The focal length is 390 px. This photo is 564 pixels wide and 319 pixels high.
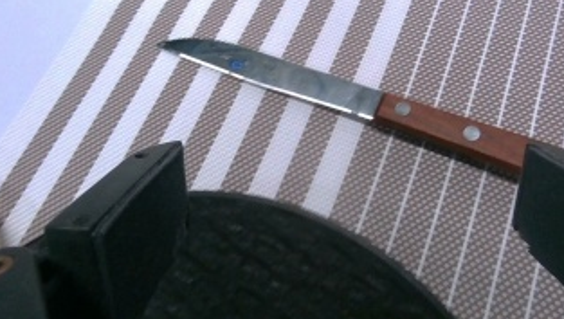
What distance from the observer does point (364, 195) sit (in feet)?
0.50

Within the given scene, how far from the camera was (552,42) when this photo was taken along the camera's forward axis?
15.8 cm

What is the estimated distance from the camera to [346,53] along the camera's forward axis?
0.17 m

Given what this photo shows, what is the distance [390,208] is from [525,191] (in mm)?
64

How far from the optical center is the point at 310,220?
5.04 inches

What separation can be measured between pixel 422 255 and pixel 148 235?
10.2 cm

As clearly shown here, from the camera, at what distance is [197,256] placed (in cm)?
13.8

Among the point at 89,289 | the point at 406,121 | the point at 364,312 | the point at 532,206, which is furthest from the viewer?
the point at 406,121

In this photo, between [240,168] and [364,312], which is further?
[240,168]

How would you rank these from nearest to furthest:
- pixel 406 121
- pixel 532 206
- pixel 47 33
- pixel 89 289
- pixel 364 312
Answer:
pixel 89 289
pixel 532 206
pixel 364 312
pixel 406 121
pixel 47 33

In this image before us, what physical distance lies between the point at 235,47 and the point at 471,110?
10.7 cm

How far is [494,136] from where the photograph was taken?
14.0cm

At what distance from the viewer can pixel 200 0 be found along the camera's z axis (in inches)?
7.61

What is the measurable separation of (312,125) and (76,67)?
0.12m

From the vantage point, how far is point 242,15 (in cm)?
18.6

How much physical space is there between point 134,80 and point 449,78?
14.2 centimetres

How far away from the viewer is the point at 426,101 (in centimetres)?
15.8

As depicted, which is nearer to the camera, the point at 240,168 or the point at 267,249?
the point at 267,249

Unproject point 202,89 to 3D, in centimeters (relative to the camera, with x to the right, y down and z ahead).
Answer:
(-3.5, -3.2, 17.8)

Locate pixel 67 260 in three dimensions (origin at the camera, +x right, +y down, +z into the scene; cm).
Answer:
(-3.3, 1.6, 6.4)

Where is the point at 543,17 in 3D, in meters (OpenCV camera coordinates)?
(0.117, -0.064, 0.162)

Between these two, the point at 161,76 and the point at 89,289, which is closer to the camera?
the point at 89,289

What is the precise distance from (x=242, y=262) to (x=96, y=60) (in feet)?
0.41
